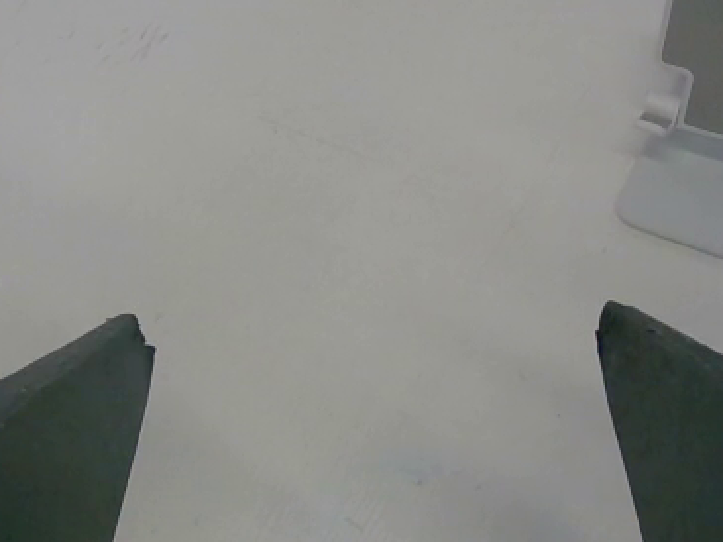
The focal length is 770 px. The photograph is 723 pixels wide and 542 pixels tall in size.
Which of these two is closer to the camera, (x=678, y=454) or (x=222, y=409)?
(x=678, y=454)

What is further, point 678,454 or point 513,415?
point 513,415

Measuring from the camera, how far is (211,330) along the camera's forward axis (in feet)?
1.437

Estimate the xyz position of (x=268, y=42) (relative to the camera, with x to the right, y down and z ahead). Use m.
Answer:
(-0.063, -0.156, 0.518)

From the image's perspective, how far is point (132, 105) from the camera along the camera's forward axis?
536 mm

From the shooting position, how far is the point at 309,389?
403 millimetres

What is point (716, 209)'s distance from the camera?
0.366 meters

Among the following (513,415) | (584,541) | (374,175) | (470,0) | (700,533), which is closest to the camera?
(700,533)

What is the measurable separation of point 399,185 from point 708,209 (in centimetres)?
16.3

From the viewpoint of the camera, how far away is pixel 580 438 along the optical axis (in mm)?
349

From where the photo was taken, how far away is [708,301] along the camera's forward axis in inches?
13.93

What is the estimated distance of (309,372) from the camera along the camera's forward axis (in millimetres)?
407

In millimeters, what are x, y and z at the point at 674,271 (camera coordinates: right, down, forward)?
(151, 0, 364)

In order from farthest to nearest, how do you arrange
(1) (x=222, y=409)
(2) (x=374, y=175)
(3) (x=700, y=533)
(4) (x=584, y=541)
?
(2) (x=374, y=175) > (1) (x=222, y=409) > (4) (x=584, y=541) > (3) (x=700, y=533)

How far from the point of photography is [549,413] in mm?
358

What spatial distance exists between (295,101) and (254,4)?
10.0cm

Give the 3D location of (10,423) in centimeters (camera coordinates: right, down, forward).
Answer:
(-4.4, 1.9, 9.7)

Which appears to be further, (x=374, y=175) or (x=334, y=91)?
(x=334, y=91)

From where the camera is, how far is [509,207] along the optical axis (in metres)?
0.407

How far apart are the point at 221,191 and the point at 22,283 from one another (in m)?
0.146

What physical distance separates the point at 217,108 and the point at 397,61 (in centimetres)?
12.6

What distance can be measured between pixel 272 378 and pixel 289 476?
0.175 ft

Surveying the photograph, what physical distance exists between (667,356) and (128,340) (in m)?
0.091
